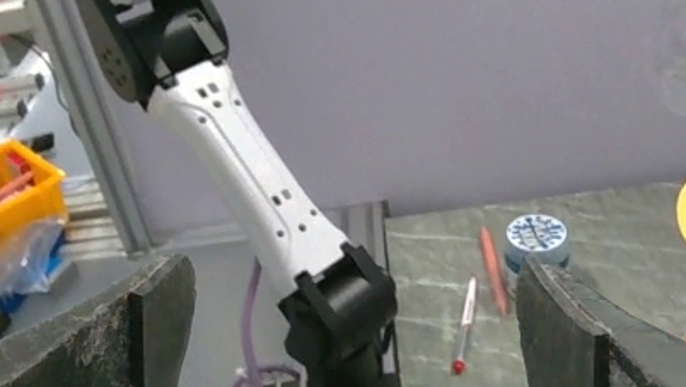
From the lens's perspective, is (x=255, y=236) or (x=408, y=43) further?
(x=408, y=43)

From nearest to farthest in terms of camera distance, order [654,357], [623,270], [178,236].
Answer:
[654,357] < [623,270] < [178,236]

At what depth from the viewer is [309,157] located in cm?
86.8

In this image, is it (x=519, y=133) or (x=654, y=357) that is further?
(x=519, y=133)

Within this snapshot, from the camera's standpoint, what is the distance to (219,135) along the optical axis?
1.886 feet

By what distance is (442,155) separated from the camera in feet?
2.85

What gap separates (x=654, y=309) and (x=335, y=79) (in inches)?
15.97

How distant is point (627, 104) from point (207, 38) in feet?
1.66

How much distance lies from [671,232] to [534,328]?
73.4 cm

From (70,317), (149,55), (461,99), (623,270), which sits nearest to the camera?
(70,317)

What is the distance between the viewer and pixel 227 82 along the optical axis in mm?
589

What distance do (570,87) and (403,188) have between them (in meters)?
0.23

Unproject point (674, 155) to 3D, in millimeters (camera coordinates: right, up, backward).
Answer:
(403, 46, -876)

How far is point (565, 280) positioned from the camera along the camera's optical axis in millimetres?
122

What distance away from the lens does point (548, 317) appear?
118 millimetres

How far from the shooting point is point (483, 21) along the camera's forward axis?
30.63 inches

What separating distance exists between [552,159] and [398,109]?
0.652 feet

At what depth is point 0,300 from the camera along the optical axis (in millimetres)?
826

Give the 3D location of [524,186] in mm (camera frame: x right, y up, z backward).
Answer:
(223, 9, -895)

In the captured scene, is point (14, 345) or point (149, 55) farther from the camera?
point (149, 55)

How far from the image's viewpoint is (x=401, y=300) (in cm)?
77.0

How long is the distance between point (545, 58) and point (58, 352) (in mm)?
772

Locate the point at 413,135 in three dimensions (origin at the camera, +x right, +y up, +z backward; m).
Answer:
(0.083, 0.067, -0.854)
